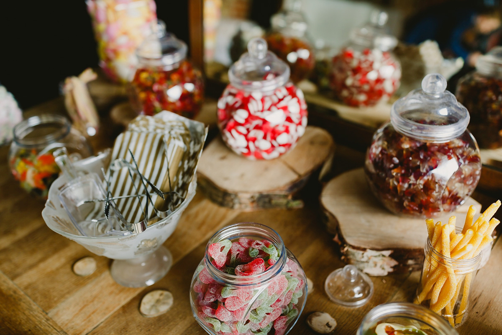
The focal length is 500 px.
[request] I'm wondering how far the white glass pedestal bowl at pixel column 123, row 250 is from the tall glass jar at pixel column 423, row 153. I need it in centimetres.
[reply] Estimated: 45.2 centimetres.
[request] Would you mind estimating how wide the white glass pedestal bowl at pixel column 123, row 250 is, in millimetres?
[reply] The white glass pedestal bowl at pixel column 123, row 250: about 205 millimetres.
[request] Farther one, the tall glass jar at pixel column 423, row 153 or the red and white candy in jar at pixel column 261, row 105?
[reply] The red and white candy in jar is further away.
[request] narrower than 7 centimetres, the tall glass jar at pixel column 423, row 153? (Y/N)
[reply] N.
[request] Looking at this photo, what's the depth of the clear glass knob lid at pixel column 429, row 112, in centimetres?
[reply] That's 73.3 centimetres.
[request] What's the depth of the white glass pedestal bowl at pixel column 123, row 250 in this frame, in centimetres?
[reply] Its depth is about 70.3 centimetres.
